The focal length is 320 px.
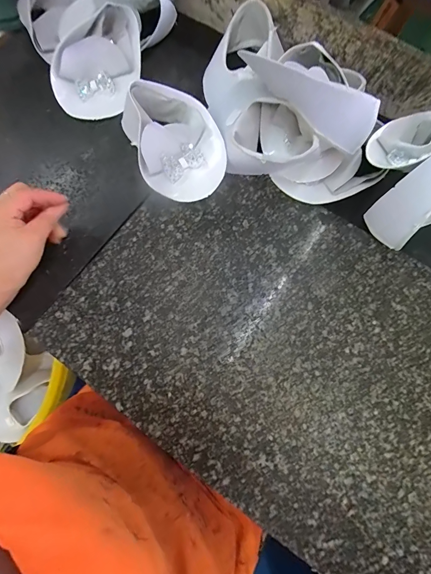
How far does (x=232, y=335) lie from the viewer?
1.245 feet

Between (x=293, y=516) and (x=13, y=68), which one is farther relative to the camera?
(x=13, y=68)

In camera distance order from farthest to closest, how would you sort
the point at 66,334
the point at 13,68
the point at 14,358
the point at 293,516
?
the point at 14,358, the point at 13,68, the point at 66,334, the point at 293,516

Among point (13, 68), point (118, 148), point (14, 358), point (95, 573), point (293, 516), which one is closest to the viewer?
point (95, 573)

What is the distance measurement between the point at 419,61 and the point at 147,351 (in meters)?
0.48

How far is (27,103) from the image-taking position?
2.038 ft

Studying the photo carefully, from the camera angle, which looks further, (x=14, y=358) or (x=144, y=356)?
(x=14, y=358)

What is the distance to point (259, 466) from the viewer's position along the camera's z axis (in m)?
0.34

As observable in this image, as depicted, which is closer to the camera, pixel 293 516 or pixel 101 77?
pixel 293 516

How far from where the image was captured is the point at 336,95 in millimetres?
330

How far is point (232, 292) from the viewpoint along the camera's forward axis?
394 millimetres

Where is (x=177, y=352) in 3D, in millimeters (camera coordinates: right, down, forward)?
(-44, 76, 375)

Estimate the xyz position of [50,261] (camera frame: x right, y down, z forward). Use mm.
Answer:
(-210, -32, 411)

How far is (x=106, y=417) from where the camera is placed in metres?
0.48

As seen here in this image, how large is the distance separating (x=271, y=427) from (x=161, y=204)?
0.30m

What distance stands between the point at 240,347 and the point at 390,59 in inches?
16.25

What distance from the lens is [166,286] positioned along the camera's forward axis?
396 millimetres

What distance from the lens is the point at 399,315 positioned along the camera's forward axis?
1.254 feet

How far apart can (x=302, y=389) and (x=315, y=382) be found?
18mm

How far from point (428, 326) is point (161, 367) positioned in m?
0.31

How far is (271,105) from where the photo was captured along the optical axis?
417 mm

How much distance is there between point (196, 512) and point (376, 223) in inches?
16.55

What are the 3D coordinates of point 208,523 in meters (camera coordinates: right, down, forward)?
(-0.010, 0.299, 0.418)
